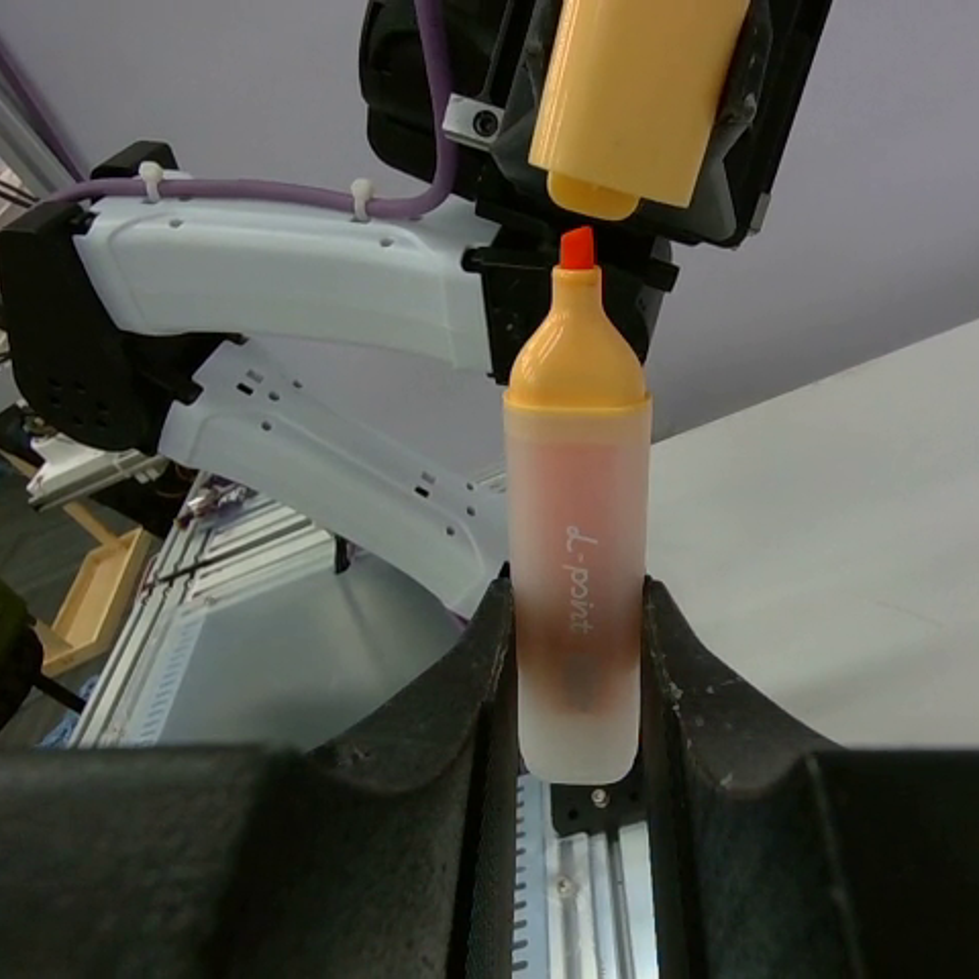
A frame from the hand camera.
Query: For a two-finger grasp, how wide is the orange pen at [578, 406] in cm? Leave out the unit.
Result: 2.2
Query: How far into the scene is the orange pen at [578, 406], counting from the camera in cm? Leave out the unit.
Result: 12.0
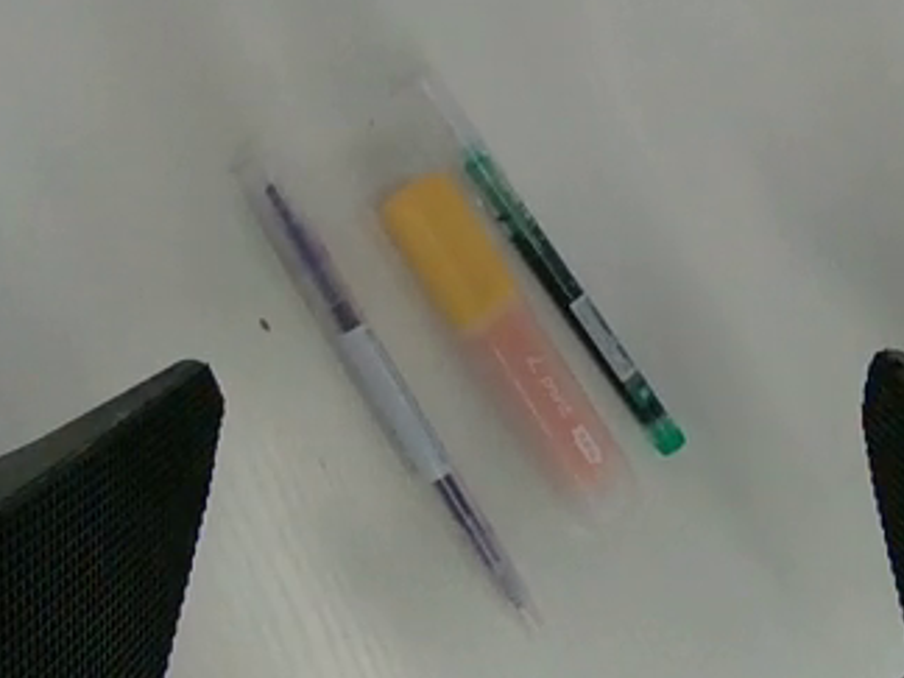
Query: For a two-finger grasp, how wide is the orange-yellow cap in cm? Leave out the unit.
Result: 2.3
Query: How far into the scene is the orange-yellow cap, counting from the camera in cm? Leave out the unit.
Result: 30.9
